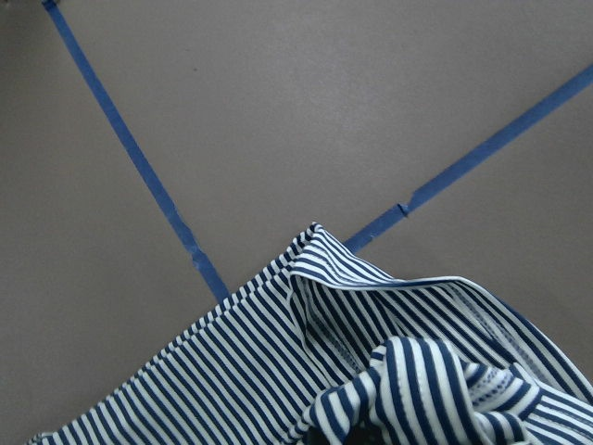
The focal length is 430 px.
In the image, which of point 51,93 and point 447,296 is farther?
point 51,93

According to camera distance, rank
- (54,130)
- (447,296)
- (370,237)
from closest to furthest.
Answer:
1. (447,296)
2. (370,237)
3. (54,130)

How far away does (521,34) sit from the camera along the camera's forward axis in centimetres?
29.2

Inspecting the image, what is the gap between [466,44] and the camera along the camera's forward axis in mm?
298

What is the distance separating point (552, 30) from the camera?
288 mm

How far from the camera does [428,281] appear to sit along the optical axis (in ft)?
0.781

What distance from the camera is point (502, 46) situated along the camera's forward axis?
0.292 metres

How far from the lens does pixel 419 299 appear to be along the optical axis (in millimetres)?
240

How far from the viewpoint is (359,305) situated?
24.6 centimetres

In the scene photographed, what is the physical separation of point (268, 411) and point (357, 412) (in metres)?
0.092

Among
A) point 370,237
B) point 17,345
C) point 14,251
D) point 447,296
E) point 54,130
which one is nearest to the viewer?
point 447,296

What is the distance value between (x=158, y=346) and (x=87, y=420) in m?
0.060

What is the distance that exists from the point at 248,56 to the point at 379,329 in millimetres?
224

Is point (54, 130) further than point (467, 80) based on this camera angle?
Yes

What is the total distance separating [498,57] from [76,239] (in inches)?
12.70

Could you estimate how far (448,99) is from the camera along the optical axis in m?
0.288

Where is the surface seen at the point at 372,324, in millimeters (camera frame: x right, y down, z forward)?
(43, 59, 244)

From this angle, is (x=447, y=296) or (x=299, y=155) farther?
(x=299, y=155)

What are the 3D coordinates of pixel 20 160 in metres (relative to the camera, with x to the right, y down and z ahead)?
(-0.222, -0.048, 0.344)

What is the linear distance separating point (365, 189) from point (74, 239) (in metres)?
0.212

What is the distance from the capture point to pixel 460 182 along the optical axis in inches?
10.61

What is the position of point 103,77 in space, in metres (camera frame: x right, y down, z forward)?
(-0.160, -0.118, 0.353)

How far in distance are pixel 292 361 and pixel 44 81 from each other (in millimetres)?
314
